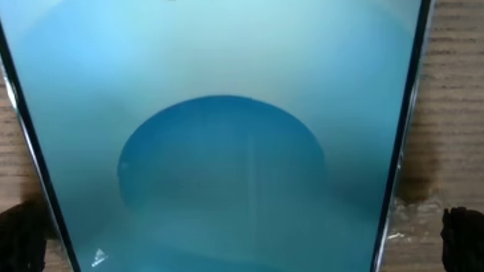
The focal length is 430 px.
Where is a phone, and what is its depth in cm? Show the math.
Pixel: (212, 57)
Edge pixels: (23, 125), (406, 125)
Size in the image = 406 − 23 = 383 px
True size ≈ 7.1 cm
Depth = focal length × true size ÷ size in the image = 430 × 7.1 ÷ 383 = 8.0 cm
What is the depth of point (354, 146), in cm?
8.4
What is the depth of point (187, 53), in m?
0.073
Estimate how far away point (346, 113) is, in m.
0.080
